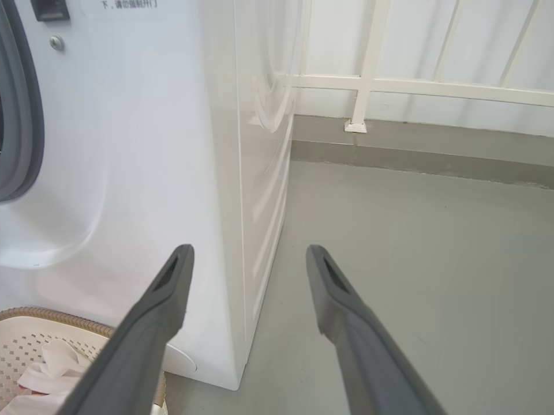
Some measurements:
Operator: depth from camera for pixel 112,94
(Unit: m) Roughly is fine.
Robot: Approx. 0.14 metres
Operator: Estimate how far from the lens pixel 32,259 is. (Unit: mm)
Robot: Approx. 274 millimetres
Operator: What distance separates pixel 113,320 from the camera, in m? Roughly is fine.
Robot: Approx. 0.30 metres
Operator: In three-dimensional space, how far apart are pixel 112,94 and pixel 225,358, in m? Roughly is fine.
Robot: Approx. 0.28 metres
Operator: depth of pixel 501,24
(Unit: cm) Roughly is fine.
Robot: Approx. 85 centimetres
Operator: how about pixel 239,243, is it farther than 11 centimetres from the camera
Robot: Yes
